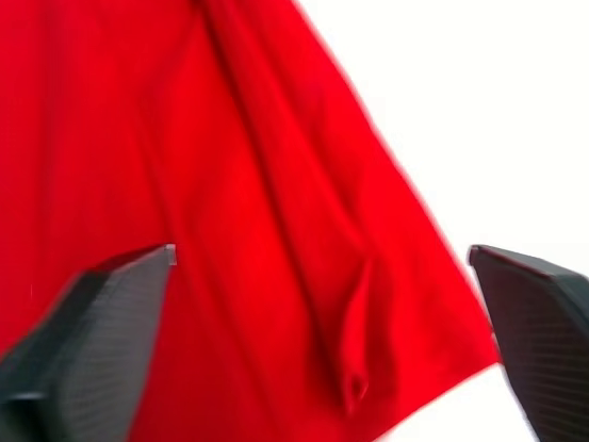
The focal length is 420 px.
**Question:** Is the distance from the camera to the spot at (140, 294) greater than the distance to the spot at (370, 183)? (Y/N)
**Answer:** N

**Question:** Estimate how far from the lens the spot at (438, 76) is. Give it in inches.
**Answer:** It's 7.6 in away.

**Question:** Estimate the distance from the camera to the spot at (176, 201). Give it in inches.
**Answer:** Roughly 6.0 in.

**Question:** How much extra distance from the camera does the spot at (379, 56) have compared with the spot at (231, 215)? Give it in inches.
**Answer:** By about 1.8 in.

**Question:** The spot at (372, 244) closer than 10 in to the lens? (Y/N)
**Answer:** Y

